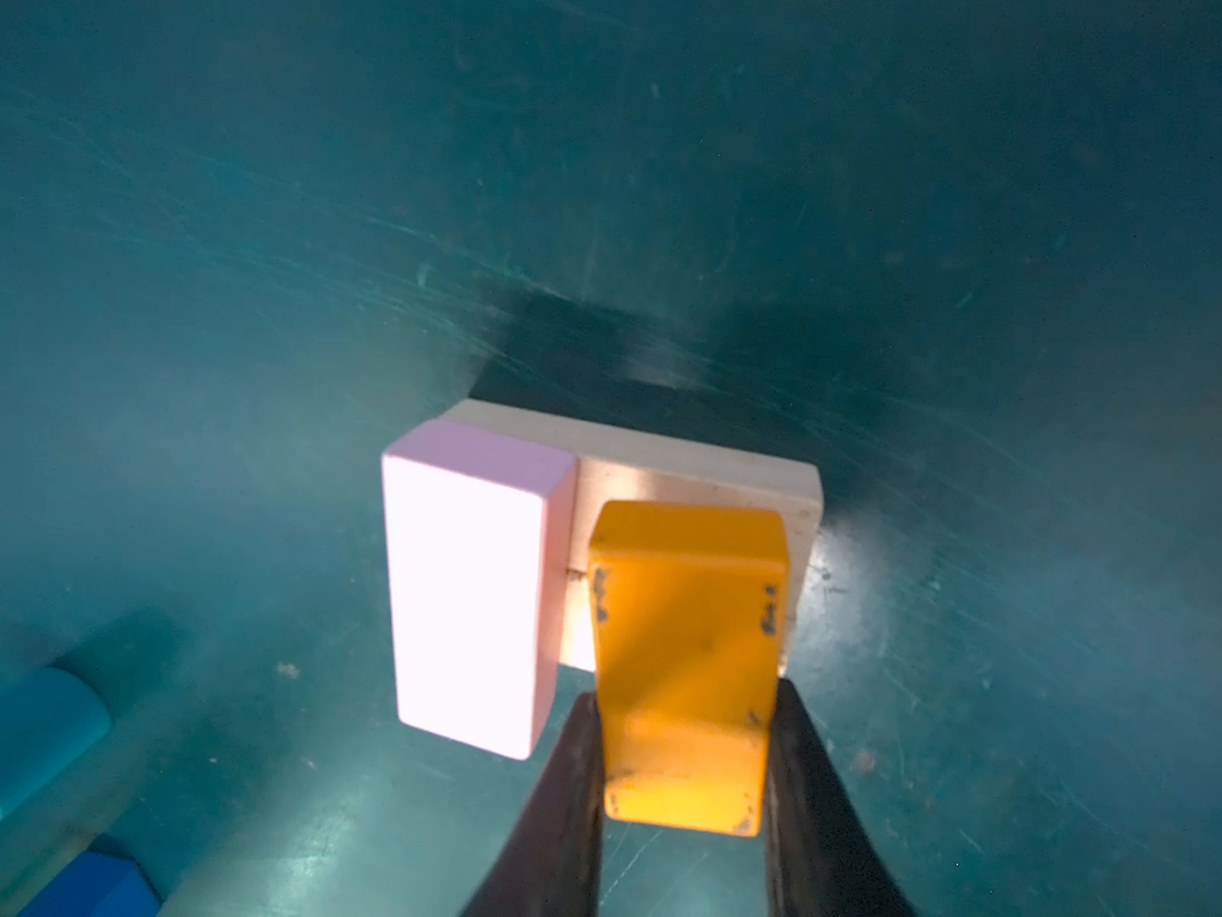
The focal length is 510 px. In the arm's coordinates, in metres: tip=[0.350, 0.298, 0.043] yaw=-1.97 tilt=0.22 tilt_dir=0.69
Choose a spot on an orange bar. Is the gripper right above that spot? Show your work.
Orange bar: pixel (689, 627)
Going straight down, the gripper lands at: (660, 714)
Offset right in the picture ≈ 0.006 m
Offset up in the picture ≈ 0.030 m
Picture right, in the arm's axes = (cos(yaw), sin(yaw)) = (cos(-1.97), sin(-1.97)) = (-0.389, -0.921)
Picture up, in the arm's axes = (-sin(yaw), cos(yaw)) = (0.921, -0.389)
Move = offset right · picture right + offset up · picture up = 0.006 · (-0.389, -0.921) + 0.030 · (0.921, -0.389) = (0.025, -0.017) m
New position = tip + move = (0.350, 0.298) + (0.025, -0.017) = (0.375, 0.281) m
Length of the move = √(0.025² + (-0.017)²) = 0.030 m
Lined up (within 0.02 m)? 0.030 ≥ 0.02, so no
